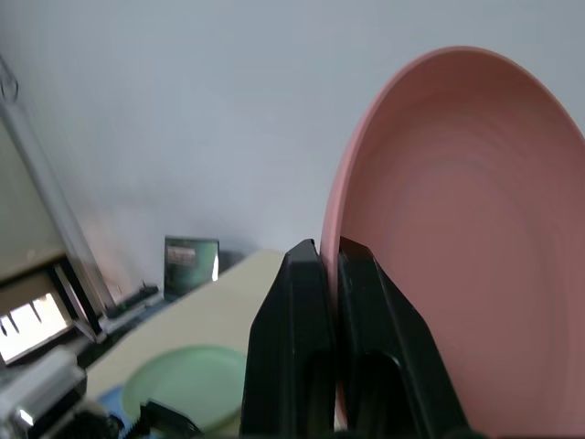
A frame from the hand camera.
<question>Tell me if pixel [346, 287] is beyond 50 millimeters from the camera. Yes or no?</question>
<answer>yes</answer>
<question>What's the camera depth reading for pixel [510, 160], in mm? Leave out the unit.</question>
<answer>161</answer>
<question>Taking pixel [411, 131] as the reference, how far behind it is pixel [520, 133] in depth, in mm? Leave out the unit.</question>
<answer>26</answer>
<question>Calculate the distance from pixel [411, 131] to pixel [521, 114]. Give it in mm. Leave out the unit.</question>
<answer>63</answer>
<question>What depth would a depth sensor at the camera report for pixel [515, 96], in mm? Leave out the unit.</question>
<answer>152</answer>
